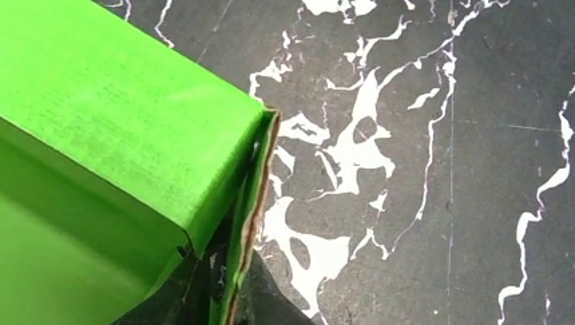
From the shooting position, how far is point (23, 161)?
160 millimetres

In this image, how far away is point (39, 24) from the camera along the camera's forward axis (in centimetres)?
8.7

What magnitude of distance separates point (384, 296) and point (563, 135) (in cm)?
8.1

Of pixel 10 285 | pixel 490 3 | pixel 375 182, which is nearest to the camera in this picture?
pixel 10 285

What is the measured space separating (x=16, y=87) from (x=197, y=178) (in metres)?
0.03

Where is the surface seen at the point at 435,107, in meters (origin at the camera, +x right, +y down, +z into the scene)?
(0.046, -0.017, 0.187)

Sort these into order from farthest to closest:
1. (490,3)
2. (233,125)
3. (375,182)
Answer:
(490,3), (375,182), (233,125)

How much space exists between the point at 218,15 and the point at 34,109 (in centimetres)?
10.5

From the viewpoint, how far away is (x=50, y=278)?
153 millimetres

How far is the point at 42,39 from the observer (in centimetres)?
8.6

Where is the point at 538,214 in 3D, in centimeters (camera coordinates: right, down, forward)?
(7.8, 1.7, 18.7)

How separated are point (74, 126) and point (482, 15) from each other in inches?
6.12

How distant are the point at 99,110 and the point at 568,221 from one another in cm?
15.8

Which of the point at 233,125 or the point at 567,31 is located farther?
the point at 567,31

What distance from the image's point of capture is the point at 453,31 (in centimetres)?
19.5

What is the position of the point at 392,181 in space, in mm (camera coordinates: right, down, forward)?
(32, 6, 179)

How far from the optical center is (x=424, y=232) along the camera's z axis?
0.583 feet

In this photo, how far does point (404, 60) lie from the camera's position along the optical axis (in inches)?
7.43

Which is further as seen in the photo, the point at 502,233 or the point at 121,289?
the point at 502,233

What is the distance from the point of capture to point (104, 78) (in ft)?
0.28

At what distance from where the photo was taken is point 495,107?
0.19m

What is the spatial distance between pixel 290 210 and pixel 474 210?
0.190ft

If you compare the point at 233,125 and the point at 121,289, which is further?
the point at 121,289
